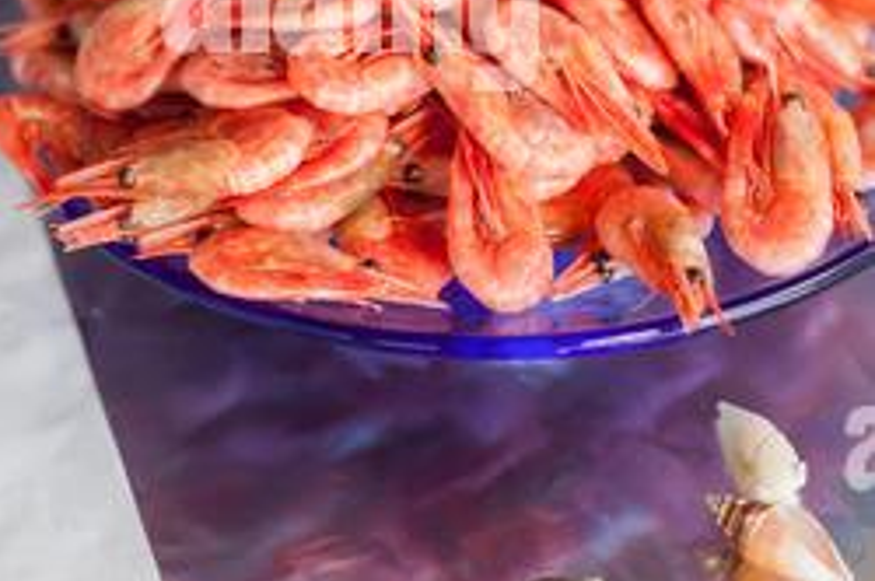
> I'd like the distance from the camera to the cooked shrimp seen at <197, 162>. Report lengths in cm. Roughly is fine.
81
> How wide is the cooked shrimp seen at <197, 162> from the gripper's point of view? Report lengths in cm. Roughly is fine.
2
